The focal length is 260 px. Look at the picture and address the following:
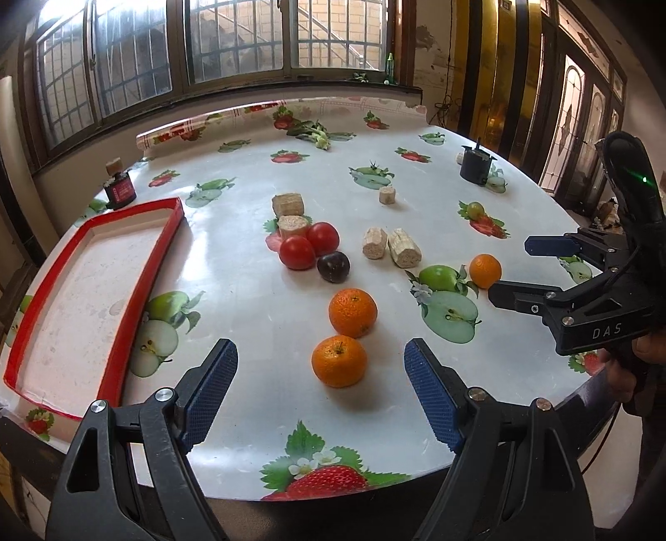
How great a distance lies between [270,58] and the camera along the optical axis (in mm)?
1121

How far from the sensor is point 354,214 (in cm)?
31.5

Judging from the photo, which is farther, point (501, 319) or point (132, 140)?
point (132, 140)

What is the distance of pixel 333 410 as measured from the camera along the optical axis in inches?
6.01

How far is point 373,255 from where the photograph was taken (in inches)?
9.92

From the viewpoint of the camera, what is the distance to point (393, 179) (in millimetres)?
393

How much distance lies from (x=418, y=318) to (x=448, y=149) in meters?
0.538

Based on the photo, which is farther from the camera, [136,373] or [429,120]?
[429,120]

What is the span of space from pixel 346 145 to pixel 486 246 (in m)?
0.380

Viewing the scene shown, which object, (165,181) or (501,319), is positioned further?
(165,181)

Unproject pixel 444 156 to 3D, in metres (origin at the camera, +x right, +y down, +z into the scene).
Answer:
(0.296, -0.277, 0.512)

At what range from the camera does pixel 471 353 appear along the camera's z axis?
0.177m

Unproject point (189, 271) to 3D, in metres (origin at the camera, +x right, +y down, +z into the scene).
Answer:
(-0.138, -0.002, 0.246)

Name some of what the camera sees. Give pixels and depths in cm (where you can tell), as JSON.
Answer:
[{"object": "dark plum", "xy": [334, 266], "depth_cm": 22.2}, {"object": "red tray", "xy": [83, 291]}, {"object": "table", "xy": [250, 325], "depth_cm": 20.2}]

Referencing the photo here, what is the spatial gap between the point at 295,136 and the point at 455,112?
1304mm

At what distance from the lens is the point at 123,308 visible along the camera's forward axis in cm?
20.6

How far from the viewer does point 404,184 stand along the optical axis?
382 mm

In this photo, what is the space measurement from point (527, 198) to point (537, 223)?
0.071 metres
